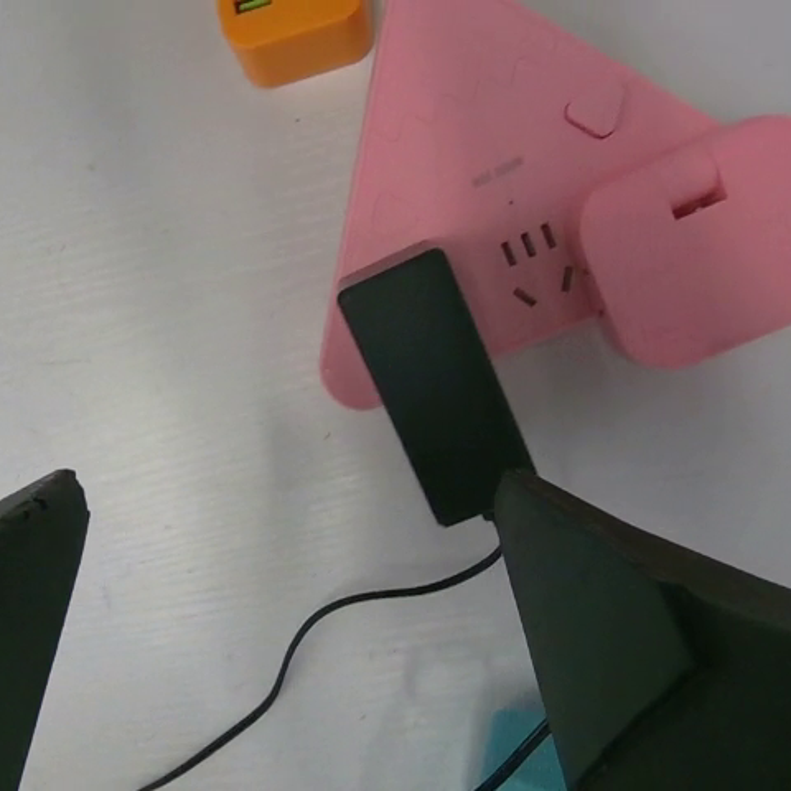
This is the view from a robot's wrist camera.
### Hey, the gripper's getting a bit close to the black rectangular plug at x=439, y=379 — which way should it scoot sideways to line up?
right

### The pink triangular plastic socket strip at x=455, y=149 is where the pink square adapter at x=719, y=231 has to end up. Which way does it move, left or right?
left

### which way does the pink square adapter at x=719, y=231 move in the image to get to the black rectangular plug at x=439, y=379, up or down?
down

